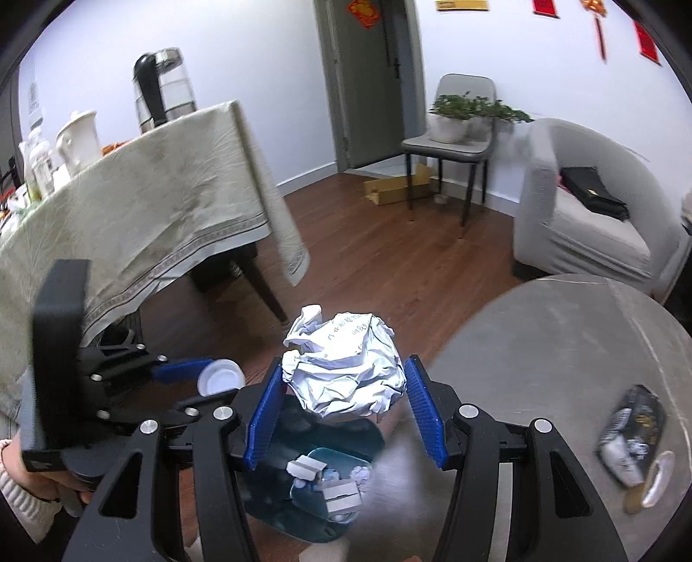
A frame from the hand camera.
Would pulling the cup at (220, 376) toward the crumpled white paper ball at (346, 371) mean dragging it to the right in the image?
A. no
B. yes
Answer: B.
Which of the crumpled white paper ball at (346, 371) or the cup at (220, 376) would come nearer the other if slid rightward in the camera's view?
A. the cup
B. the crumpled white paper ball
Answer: A.
